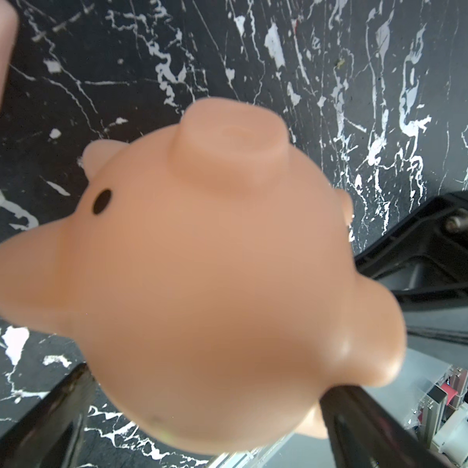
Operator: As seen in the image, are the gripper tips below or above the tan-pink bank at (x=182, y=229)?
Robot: Below.
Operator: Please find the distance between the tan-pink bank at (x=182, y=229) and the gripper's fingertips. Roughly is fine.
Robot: ~6 centimetres.
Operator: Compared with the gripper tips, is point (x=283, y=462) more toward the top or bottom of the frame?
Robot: Bottom.
